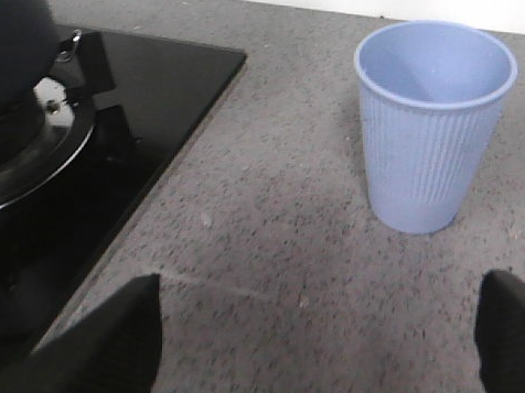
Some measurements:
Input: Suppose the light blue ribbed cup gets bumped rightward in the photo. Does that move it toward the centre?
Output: no
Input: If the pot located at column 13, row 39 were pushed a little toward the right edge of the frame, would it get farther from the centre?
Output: no
